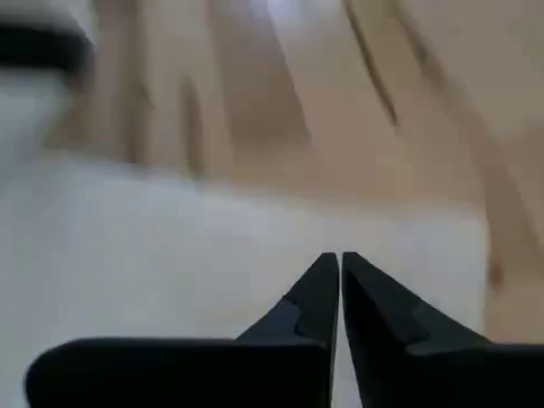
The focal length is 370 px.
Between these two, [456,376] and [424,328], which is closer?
[456,376]

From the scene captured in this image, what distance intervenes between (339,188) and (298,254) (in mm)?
39

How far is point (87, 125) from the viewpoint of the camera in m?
0.245

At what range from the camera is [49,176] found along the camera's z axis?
0.742 feet

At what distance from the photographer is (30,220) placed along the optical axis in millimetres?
210

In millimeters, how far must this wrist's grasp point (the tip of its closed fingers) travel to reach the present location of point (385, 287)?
29

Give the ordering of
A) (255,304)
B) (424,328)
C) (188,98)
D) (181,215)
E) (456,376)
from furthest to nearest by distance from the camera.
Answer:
1. (188,98)
2. (181,215)
3. (255,304)
4. (424,328)
5. (456,376)

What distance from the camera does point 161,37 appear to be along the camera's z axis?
28.5 cm

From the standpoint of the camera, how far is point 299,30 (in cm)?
25.8

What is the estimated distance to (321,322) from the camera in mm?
64

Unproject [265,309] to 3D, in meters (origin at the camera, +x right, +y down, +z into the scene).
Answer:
(-0.002, 0.044, 0.154)

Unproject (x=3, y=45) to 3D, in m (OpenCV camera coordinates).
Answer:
(-0.111, -0.066, 0.164)

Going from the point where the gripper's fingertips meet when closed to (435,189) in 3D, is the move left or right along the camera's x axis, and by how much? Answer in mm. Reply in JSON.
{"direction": "right", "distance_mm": 58}

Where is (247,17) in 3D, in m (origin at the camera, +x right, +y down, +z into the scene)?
(-0.018, -0.139, 0.276)

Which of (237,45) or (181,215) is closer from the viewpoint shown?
(181,215)

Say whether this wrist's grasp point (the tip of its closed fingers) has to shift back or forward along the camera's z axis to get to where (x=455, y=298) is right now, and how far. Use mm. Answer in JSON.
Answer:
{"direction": "forward", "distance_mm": 34}

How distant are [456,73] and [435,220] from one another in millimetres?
102

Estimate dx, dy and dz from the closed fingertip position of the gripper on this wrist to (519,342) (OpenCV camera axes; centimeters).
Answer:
(7.3, 3.3, 2.1)

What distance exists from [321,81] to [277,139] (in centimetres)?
5.2

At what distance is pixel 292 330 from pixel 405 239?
112 mm

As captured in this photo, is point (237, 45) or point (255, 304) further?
point (237, 45)

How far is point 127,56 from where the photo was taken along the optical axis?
27.9 cm

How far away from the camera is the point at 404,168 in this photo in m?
0.179

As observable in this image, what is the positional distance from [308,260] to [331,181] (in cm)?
4.3

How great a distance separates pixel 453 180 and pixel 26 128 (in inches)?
10.50

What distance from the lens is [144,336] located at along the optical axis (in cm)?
15.9

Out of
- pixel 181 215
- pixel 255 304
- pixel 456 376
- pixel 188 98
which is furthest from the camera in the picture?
pixel 188 98
